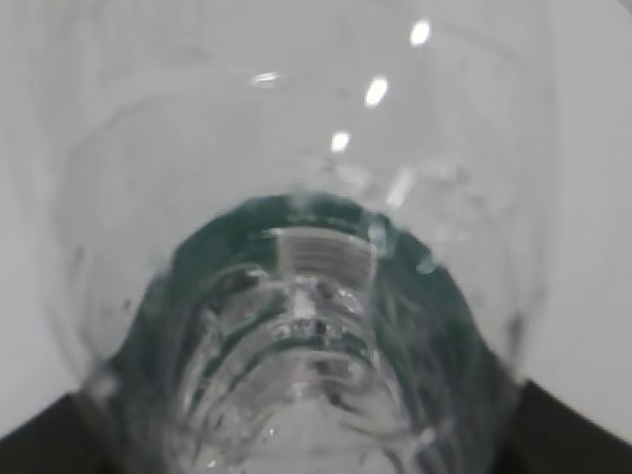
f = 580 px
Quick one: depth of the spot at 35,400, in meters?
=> 0.21
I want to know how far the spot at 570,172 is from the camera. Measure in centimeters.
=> 37
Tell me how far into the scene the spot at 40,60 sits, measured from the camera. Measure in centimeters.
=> 26
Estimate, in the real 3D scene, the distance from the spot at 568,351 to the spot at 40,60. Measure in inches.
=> 12
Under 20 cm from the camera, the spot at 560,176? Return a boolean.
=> False
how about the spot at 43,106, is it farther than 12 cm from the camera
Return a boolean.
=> True
